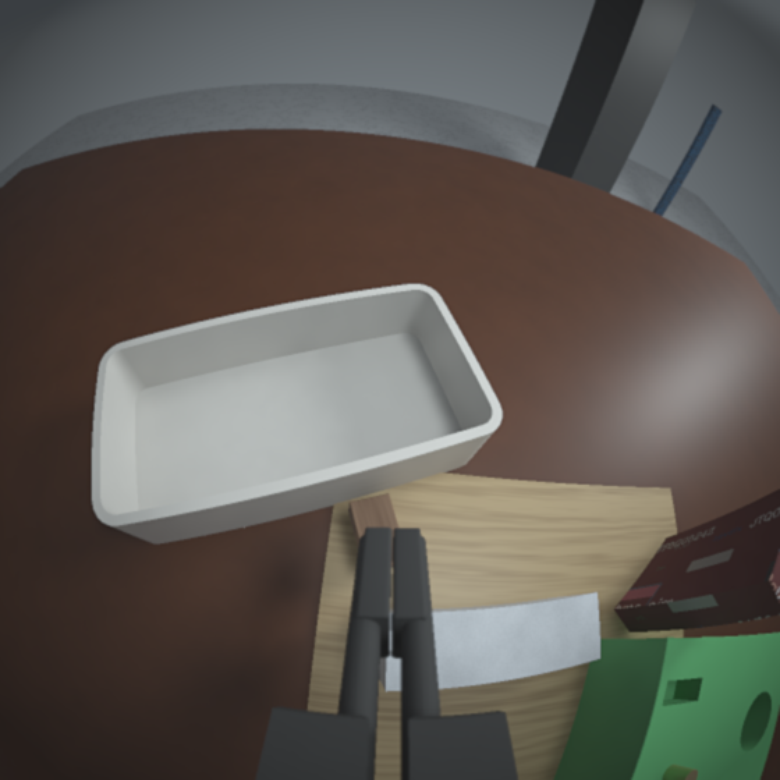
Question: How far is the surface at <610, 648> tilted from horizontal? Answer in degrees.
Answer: 90°

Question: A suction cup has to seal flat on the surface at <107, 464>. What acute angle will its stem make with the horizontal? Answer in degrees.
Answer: 0°

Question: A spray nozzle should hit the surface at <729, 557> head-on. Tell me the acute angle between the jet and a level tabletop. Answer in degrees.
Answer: 0°

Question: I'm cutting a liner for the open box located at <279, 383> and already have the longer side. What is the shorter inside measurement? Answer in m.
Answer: 0.107 meters

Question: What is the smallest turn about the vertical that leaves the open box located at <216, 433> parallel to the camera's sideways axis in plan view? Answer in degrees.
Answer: 19°

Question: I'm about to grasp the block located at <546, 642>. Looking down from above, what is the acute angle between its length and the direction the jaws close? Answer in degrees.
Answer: 0°

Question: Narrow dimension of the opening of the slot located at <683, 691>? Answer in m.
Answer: 0.015 meters

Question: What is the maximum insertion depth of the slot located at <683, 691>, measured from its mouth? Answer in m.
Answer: 0.021 meters

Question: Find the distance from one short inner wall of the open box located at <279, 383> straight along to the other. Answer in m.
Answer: 0.221 meters

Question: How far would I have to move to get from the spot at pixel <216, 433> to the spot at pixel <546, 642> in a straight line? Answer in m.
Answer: 0.229 meters

